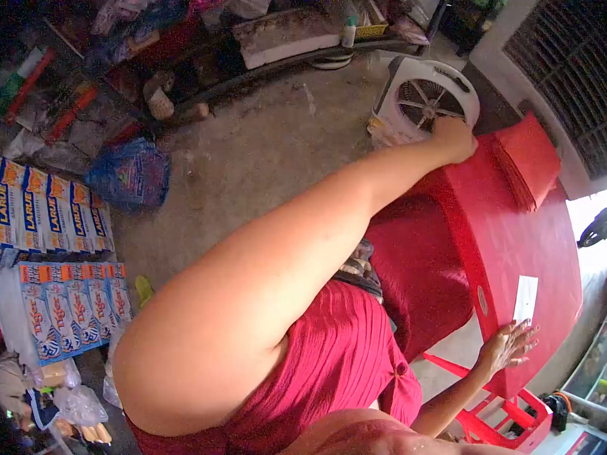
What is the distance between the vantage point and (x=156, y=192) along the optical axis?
862 millimetres

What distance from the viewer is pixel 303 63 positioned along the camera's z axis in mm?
911

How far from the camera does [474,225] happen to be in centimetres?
34.7

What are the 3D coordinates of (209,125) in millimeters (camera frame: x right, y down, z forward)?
(-452, -483, 972)

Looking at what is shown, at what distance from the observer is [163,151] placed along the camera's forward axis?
90.2cm

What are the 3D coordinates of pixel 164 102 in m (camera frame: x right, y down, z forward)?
(-0.639, -0.569, 0.816)

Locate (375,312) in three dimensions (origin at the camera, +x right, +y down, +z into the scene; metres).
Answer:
(0.069, 0.082, 0.208)

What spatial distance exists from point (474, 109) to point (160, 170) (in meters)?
1.208

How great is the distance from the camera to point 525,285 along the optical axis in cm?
31.9

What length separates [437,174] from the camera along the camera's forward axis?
1.252 ft

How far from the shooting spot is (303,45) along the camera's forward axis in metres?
0.833

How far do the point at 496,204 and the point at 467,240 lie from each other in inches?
3.78

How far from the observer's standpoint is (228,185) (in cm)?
92.2

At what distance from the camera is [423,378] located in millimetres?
834

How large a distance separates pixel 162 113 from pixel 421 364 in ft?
5.324
